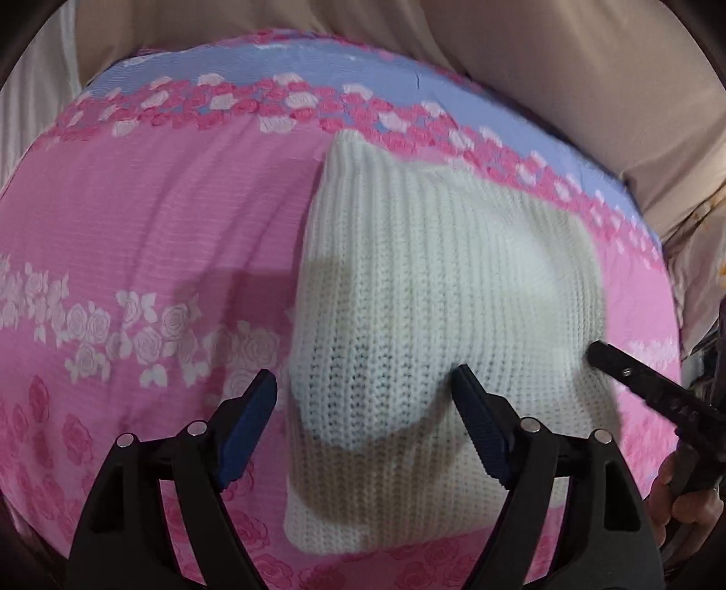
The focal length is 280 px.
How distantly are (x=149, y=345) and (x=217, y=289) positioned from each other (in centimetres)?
6.0

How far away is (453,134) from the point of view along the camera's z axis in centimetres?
28.9

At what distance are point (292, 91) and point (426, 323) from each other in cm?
30.3

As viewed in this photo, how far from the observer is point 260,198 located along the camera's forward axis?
19.0 centimetres

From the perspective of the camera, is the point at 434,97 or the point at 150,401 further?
the point at 434,97

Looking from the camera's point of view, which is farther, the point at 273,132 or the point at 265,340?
the point at 273,132

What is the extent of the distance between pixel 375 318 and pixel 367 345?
12mm

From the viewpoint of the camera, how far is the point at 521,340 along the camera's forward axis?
5.05 inches

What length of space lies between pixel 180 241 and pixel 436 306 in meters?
0.171

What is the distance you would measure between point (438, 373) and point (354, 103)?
29.9 cm

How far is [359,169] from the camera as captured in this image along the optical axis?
15.8 centimetres

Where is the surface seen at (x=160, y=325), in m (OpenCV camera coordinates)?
(-0.127, 0.017, 0.143)

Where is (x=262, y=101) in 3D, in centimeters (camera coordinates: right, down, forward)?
(-10.7, -21.2, 23.5)

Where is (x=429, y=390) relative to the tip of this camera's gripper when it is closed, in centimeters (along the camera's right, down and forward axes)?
(2.8, 0.3, -2.2)

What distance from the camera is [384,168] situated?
0.157m

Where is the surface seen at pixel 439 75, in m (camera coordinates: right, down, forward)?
(0.142, -0.409, 0.380)

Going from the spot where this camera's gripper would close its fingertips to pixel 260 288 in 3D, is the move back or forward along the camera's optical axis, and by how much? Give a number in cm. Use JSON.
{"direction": "forward", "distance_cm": 3.7}

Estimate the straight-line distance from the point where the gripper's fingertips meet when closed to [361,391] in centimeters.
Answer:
2.6

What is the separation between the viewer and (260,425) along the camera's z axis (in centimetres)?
8.9

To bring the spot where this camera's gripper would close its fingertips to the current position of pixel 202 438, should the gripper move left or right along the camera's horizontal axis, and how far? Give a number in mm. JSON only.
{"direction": "left", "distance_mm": 45}

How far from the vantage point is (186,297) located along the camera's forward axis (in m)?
0.153

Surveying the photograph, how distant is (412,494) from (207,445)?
8.6 cm

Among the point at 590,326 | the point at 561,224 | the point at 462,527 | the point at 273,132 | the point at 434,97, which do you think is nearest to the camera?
the point at 462,527

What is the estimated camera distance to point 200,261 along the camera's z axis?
0.534 ft

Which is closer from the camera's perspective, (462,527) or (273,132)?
(462,527)

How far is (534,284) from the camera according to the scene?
0.489 feet

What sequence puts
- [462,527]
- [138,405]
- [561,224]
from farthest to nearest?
[561,224] > [138,405] > [462,527]
